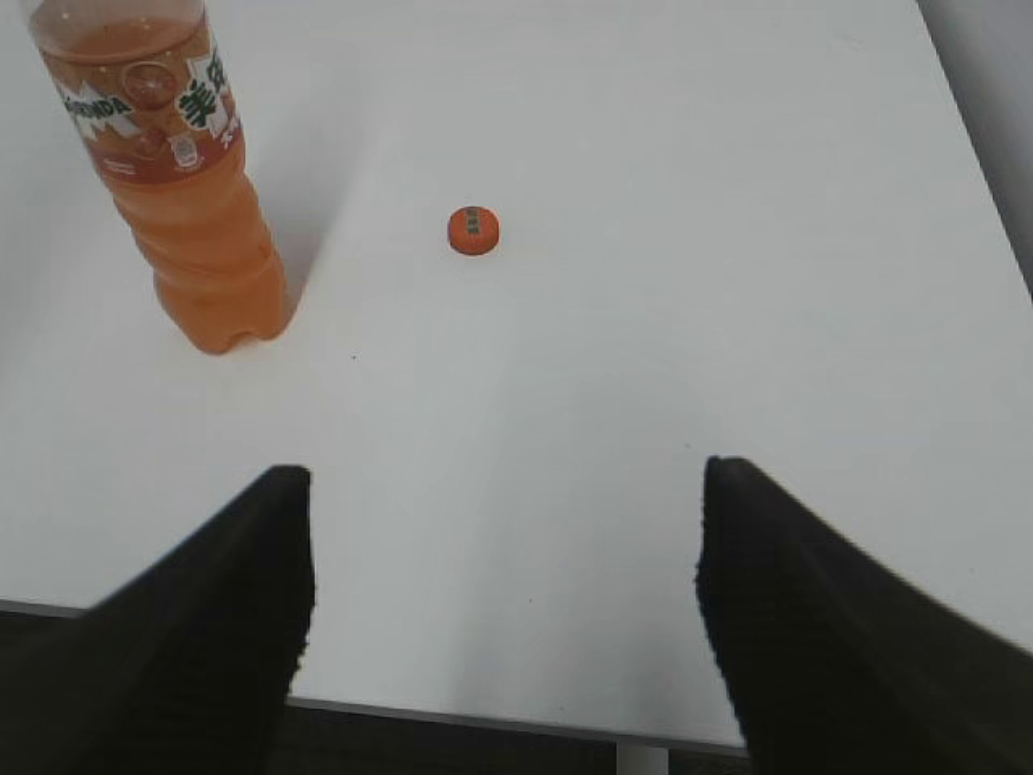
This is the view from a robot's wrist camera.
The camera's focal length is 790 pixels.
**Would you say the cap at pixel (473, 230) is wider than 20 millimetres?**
yes

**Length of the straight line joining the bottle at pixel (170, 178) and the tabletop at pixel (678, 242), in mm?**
281 millimetres

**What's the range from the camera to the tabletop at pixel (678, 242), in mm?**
475 millimetres

